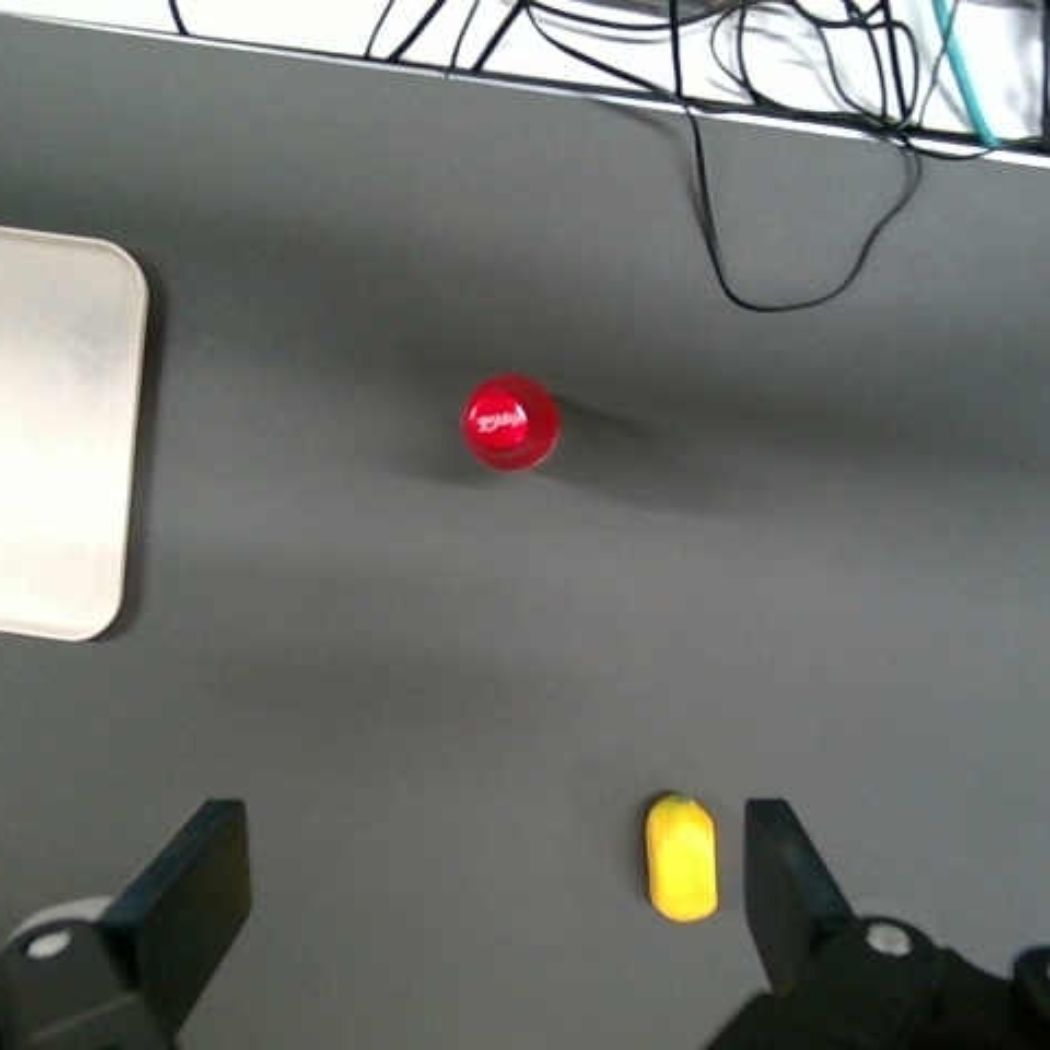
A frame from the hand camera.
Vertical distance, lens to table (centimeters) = 55.9
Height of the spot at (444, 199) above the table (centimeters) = 0.0
